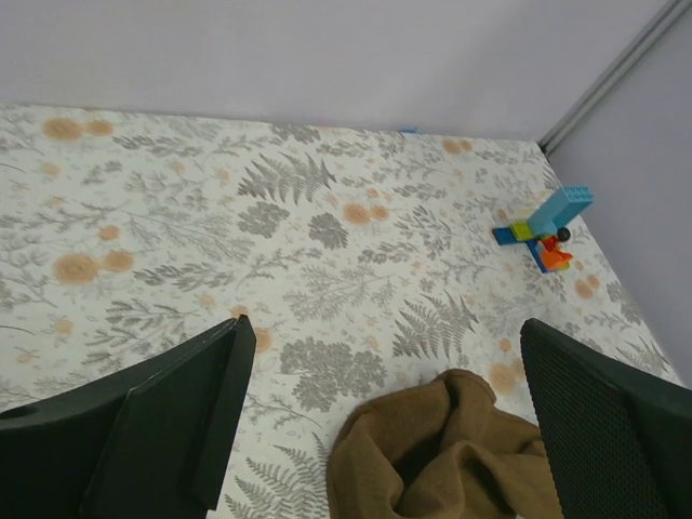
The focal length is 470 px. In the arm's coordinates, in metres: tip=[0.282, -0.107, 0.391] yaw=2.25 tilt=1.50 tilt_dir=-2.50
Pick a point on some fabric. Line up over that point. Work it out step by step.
Fabric: at (437, 458)
Going straight down, the gripper lands at: (225, 498)
Offset right in the picture: about 0.187 m
Offset up in the picture: about 0.036 m
Picture right, in the arm's axes = (cos(yaw), sin(yaw)) = (cos(2.25), sin(2.25)) = (-0.628, 0.778)
Picture up, in the arm's axes = (-sin(yaw), cos(yaw)) = (-0.778, -0.628)
Move = offset right * picture right + offset up * picture up = 0.187 * (-0.628, 0.778) + 0.036 * (-0.778, -0.628) = (-0.145, 0.123) m
Goal = tip + move = (0.282, -0.107) + (-0.145, 0.123) = (0.137, 0.016) m
Distance to move = sqrt((-0.145)^2 + 0.123^2) = 0.190 m
Lined up before the move (within 0.02 m)? 0.190 >= 0.02, so no
